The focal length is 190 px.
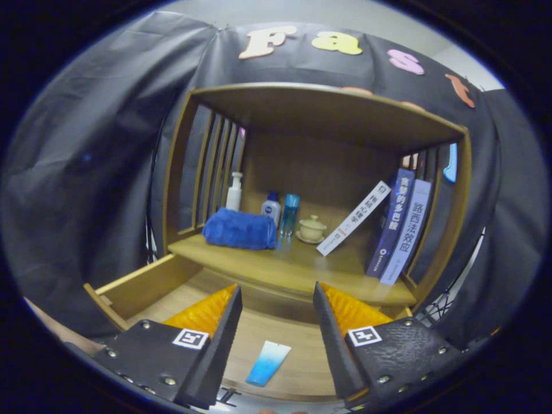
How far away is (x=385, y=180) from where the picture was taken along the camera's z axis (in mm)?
541

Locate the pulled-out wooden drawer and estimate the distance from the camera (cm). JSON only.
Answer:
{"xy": [137, 287], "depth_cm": 25.1}

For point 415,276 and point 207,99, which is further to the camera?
point 415,276

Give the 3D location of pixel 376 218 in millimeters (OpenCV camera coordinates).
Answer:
(330, 41, 554)

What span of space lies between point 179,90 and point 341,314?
37.78 inches

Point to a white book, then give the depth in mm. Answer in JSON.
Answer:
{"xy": [354, 217], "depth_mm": 413}

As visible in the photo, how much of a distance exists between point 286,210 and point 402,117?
1.360ft

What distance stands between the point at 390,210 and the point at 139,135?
848 millimetres

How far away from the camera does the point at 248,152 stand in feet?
2.088

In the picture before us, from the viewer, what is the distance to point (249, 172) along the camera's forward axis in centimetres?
64.4

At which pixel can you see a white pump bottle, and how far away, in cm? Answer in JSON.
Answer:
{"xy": [234, 191], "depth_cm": 56.5}

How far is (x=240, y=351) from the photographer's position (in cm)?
23.4

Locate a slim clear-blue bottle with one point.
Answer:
(289, 214)

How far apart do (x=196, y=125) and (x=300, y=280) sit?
2.408 feet

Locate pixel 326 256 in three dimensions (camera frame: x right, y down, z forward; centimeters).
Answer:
(13.0, 14.3, 45.3)

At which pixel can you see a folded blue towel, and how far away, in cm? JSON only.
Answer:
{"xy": [241, 229], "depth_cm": 41.4}

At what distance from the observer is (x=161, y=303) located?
0.993ft

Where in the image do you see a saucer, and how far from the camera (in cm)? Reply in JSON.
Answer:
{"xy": [311, 242], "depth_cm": 51.5}

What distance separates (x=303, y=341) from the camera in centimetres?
27.3

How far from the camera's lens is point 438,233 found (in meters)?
0.535

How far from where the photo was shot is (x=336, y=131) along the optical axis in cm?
46.5

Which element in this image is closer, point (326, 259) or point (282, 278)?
point (282, 278)
